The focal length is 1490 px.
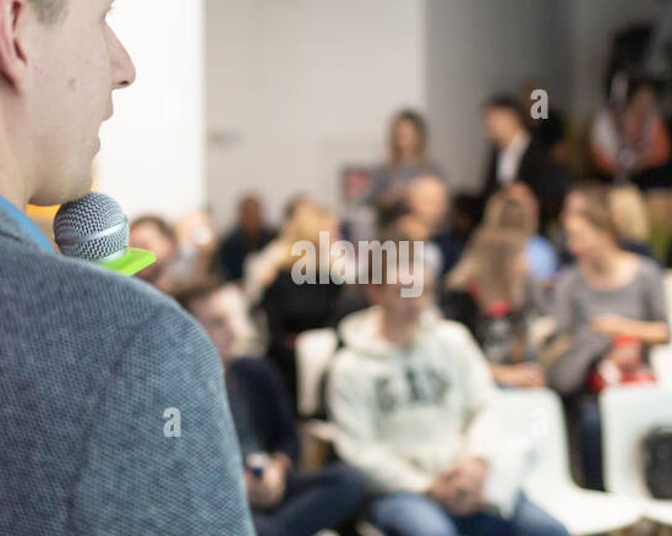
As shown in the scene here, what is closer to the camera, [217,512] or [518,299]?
[217,512]

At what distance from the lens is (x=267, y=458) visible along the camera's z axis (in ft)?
12.8

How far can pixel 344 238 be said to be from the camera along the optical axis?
6947 millimetres

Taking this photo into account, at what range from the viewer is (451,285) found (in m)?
5.84

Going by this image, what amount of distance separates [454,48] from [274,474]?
634 cm

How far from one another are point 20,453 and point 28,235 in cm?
14

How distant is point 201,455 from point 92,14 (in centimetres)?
26

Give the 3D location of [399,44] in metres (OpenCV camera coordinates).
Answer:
(0.39, -1.36, 9.08)

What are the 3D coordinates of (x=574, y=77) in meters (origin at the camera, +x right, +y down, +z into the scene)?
(2.04, -1.63, 12.76)

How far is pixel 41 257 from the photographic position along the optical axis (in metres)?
0.72

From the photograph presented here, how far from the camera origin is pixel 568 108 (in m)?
12.7

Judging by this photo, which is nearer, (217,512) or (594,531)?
(217,512)

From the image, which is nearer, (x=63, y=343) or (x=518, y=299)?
(x=63, y=343)

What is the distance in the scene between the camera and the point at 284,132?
924cm

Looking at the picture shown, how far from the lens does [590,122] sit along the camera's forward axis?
1265cm

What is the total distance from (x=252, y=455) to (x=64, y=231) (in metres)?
2.89

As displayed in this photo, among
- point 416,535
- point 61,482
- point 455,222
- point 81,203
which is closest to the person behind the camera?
point 61,482

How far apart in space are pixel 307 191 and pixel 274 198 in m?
0.25

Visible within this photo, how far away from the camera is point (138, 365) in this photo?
27.4 inches

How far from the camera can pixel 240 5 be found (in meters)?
9.26

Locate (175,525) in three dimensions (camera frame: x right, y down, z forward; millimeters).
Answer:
(-76, 122, 698)

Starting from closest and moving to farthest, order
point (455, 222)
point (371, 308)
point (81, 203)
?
point (81, 203), point (371, 308), point (455, 222)

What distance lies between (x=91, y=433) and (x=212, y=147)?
866 centimetres
